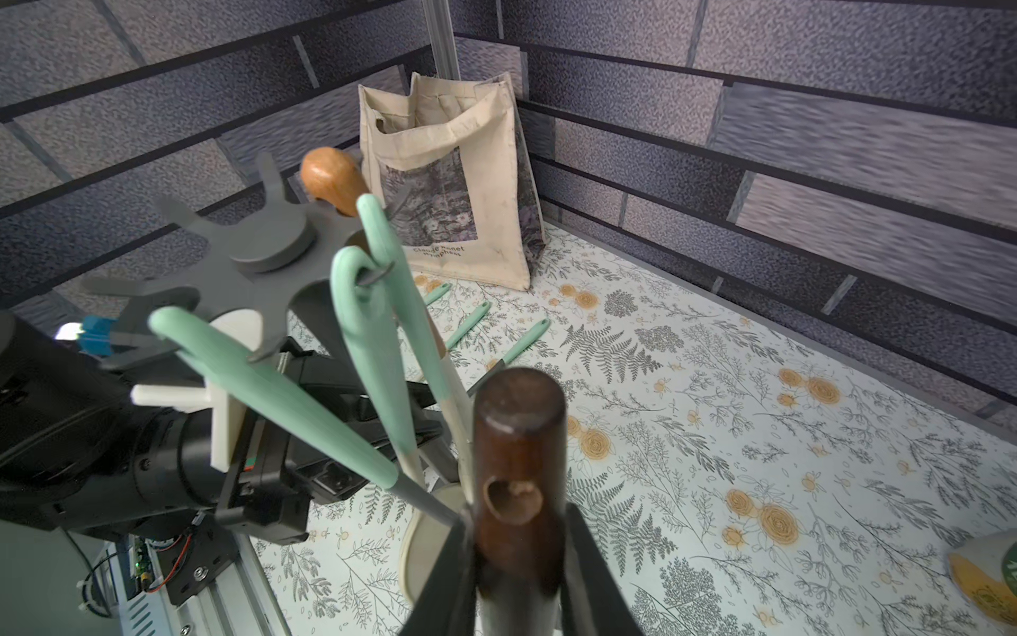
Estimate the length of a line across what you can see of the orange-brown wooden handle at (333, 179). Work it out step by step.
Real size: about 1.8 cm
Endpoints: (322, 199), (349, 155)
Apparent size = sqrt((349 - 322)^2 + (199 - 155)^2) = 52 px
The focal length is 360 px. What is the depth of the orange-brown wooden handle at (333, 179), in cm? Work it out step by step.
Distance = focal length * real size / apparent size = 360 * 1.8 / 52 = 12.5 cm
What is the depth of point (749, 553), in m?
0.394
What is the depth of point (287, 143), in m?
0.634
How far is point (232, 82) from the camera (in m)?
0.545
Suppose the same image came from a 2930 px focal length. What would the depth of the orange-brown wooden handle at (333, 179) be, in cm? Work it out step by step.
Distance = focal length * real size / apparent size = 2930 * 1.8 / 52 = 101.4 cm
